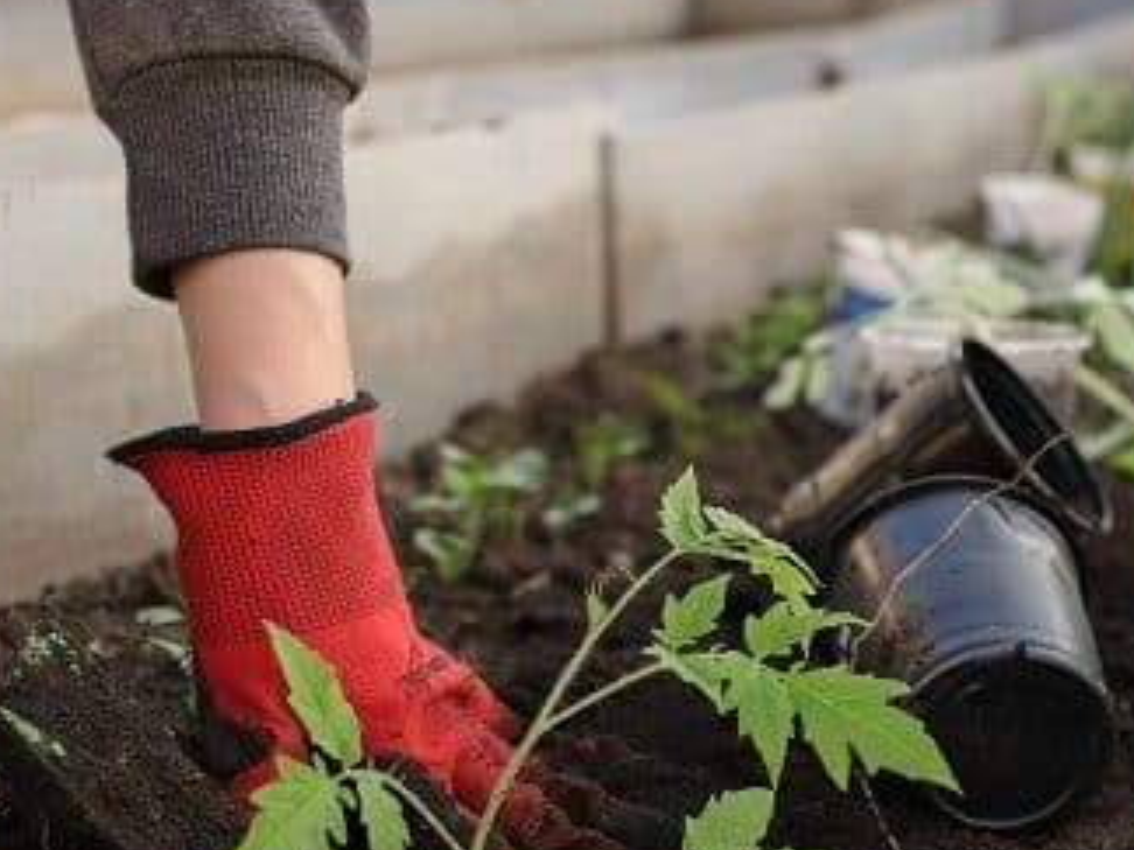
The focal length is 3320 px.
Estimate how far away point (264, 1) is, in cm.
115.5
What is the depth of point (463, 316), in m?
1.729
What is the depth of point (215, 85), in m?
1.154
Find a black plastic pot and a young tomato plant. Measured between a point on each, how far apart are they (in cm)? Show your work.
Black plastic pot: pixel (985, 645), depth ~ 118.9 cm
Young tomato plant: pixel (673, 648), depth ~ 105.9 cm
Difference in the image plane ~ 10.9 cm
Depth difference = 118.9 - 105.9 = 13.0 cm
Total distance = sqrt(difference in the image plane**2 + depth difference**2) = sqrt(10.9**2 + 13.0**2) = 17.0 cm
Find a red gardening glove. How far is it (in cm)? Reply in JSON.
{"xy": [330, 599], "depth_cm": 115.6}
